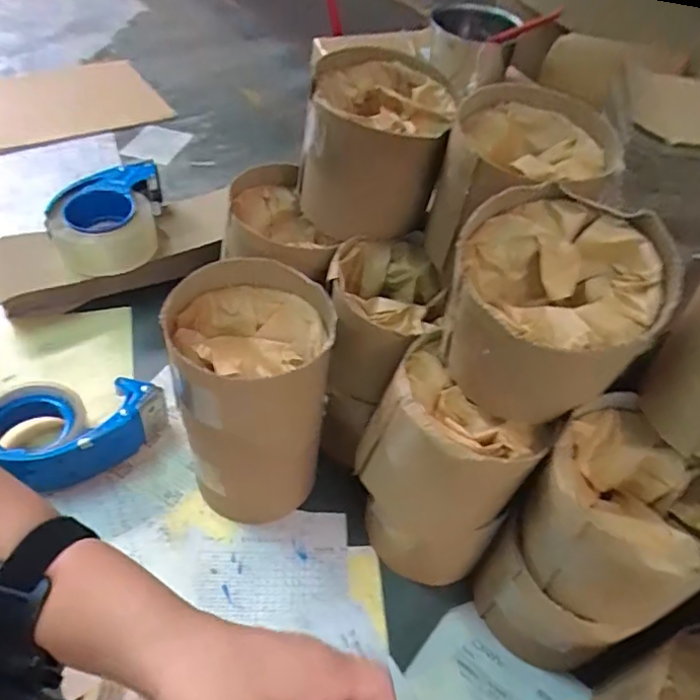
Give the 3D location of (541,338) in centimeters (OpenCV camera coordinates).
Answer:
(10.4, -0.6, 31.2)

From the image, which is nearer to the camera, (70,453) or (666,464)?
(666,464)

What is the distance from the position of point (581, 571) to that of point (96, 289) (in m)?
0.591

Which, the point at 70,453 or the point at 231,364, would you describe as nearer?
the point at 231,364

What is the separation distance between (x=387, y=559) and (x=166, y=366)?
315 mm

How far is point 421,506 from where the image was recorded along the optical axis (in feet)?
1.520

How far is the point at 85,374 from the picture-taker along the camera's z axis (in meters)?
0.613

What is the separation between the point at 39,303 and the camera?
26.39 inches

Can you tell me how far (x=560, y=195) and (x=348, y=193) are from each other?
0.593ft

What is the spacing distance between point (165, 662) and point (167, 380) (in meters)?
0.429

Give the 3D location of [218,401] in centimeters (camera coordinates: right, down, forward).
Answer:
(-9.0, 3.5, 39.3)

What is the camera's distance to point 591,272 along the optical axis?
36.1 cm

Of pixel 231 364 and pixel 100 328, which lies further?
pixel 100 328

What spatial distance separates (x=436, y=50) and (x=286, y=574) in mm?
714

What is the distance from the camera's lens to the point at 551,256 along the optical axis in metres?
0.340

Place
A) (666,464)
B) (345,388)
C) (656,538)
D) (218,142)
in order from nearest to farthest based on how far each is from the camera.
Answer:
(656,538) < (666,464) < (345,388) < (218,142)

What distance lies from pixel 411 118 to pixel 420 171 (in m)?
0.040

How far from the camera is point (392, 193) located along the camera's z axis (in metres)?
0.472

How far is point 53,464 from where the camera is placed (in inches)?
20.16

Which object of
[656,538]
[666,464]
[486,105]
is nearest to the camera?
[656,538]

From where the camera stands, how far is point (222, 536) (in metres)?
0.524

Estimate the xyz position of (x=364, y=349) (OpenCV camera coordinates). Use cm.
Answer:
(1.2, 0.0, 45.9)

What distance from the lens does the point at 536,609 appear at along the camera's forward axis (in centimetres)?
42.8
